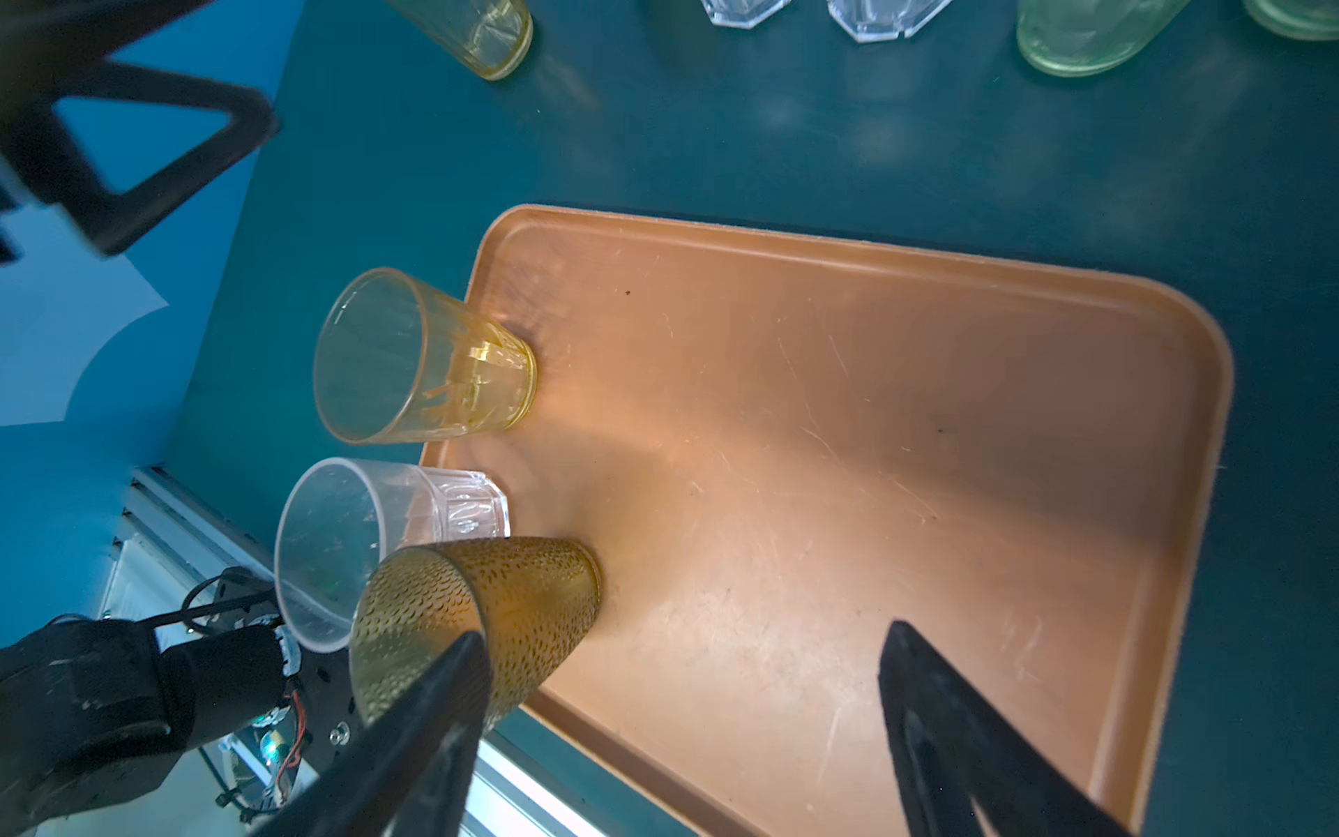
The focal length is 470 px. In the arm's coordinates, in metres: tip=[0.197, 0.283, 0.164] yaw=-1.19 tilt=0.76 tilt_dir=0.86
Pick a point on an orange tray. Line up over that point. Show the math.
Orange tray: at (834, 437)
Going straight down, the gripper lands at: (789, 552)
Error right in the picture ≈ 0.024 m
Error up in the picture ≈ 0.051 m
Picture right, in the arm's axes = (cos(yaw), sin(yaw)) = (cos(-1.19), sin(-1.19)) = (0.372, -0.928)
Picture up, in the arm's axes = (-sin(yaw), cos(yaw)) = (0.928, 0.372)
Move = error right * picture right + error up * picture up = 0.024 * (0.372, -0.928) + 0.051 * (0.928, 0.372) = (0.056, -0.003) m
Goal = tip + move = (0.197, 0.283) + (0.056, -0.003) = (0.253, 0.280) m
Length of the move = sqrt(0.056^2 + (-0.003)^2) = 0.056 m
Lined up already (within 0.02 m)? 0.056 >= 0.02, so no
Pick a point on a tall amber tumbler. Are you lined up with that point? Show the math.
Tall amber tumbler: at (509, 588)
Going straight down, the gripper lands at: (789, 552)
Error right in the picture ≈ -0.101 m
Error up in the picture ≈ -0.008 m
Picture right, in the arm's axes = (cos(yaw), sin(yaw)) = (cos(-1.19), sin(-1.19)) = (0.372, -0.928)
Picture up, in the arm's axes = (-sin(yaw), cos(yaw)) = (0.928, 0.372)
Move = error right * picture right + error up * picture up = -0.101 * (0.372, -0.928) + (-0.008) * (0.928, 0.372) = (-0.045, 0.091) m
Goal = tip + move = (0.197, 0.283) + (-0.045, 0.091) = (0.152, 0.374) m
Length of the move = sqrt((-0.045)^2 + 0.091^2) = 0.102 m
Lined up (within 0.02 m)? 0.102 >= 0.02, so no
